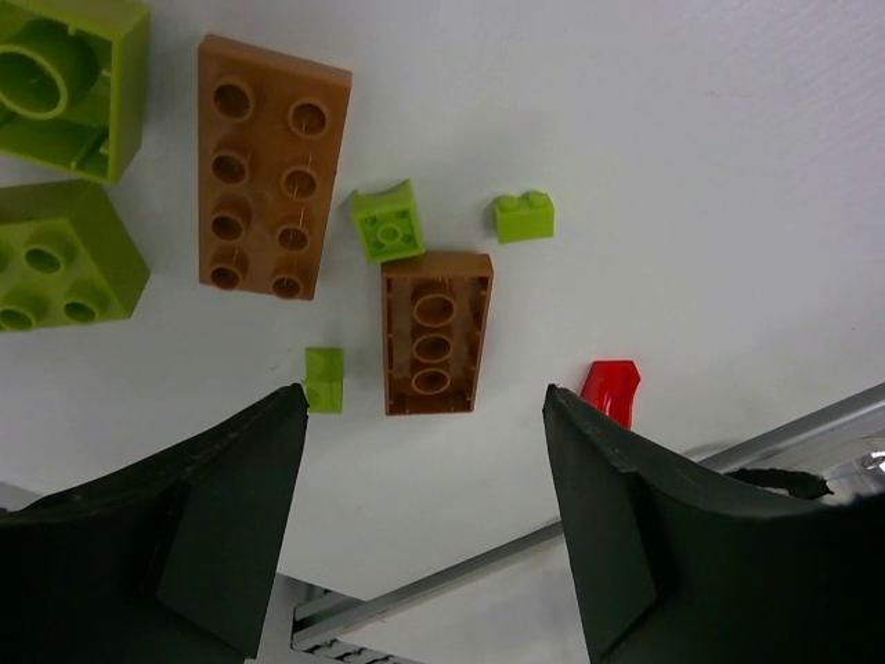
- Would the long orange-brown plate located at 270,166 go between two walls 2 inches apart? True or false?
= true
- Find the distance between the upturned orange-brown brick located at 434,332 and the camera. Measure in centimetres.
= 16.8
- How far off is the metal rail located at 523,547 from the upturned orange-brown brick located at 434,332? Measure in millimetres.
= 185
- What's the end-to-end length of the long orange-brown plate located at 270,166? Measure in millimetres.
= 60
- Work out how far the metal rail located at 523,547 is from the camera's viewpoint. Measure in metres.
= 0.301
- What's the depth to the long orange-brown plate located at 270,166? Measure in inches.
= 5.0
